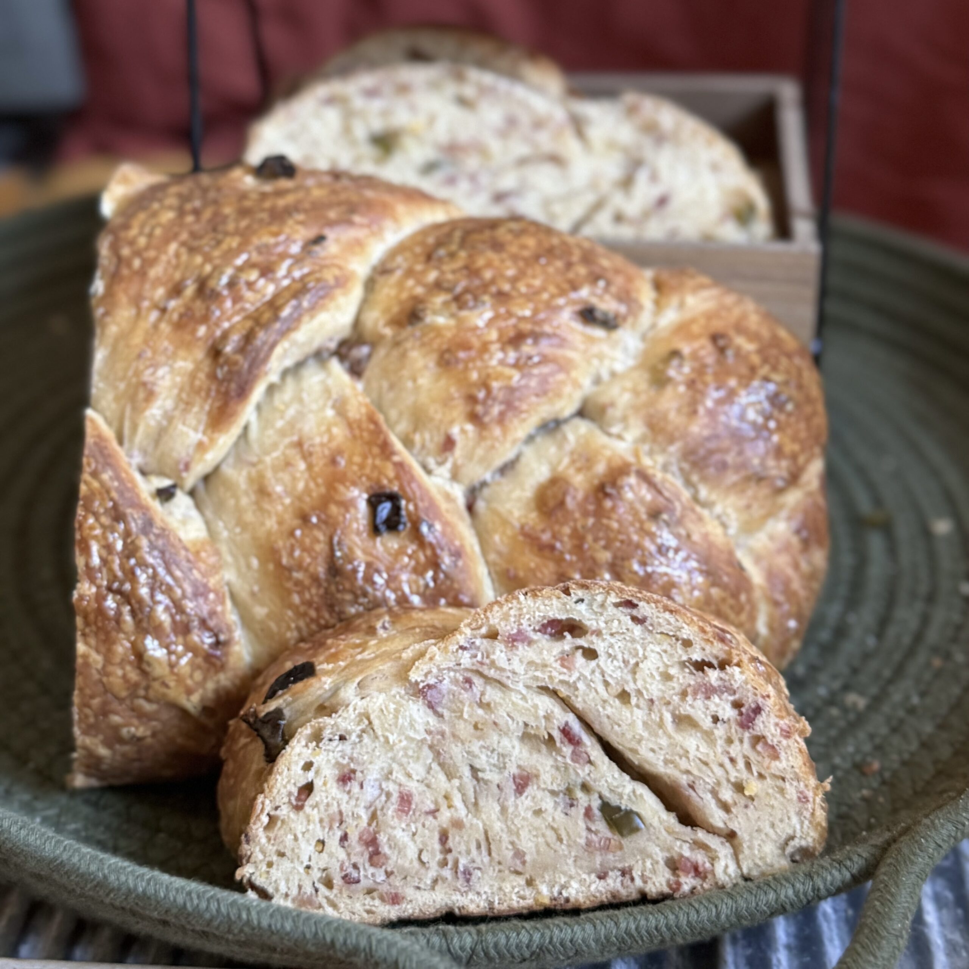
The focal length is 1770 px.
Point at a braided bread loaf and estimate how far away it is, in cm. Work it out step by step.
Position in the image: (403, 431)
Edge pixels: (83, 466), (822, 402)
Size in the image = √((822 - 83)² + (466 - 402)²) = 742 px
Physical size ≈ 16.3 cm
Distance = focal length × physical size / size in the image = 1770 × 16.3 / 742 = 38.9 cm
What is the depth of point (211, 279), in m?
0.40
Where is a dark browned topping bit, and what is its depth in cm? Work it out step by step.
Position in the image: (267, 731)
Edge pixels: (254, 706), (279, 754)
Size in the image = √((279 - 254)² + (754 - 706)²) = 54 px
Physical size ≈ 1.1 cm
Distance = focal length × physical size / size in the image = 1770 × 1.1 / 54 = 36.1 cm
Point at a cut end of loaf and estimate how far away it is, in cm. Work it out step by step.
Position in the image: (542, 771)
Edge pixels: (251, 820), (803, 723)
Size in the image = √((803 - 251)² + (820 - 723)²) = 560 px
Physical size ≈ 11.0 cm
Distance = focal length × physical size / size in the image = 1770 × 11.0 / 560 = 34.8 cm
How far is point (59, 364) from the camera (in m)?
0.56
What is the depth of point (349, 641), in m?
0.37
